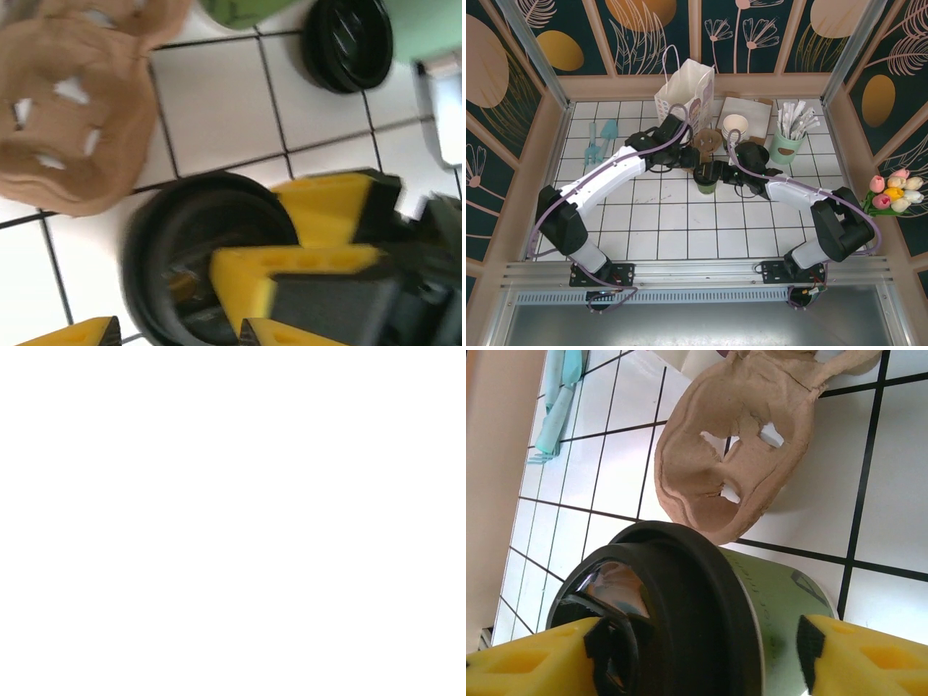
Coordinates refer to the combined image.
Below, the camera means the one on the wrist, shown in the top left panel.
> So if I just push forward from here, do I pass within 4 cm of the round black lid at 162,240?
Yes.
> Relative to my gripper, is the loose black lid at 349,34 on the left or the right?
Right.
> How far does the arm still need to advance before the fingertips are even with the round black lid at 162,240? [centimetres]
6.4 cm.
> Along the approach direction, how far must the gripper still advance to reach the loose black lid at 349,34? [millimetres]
283 mm.
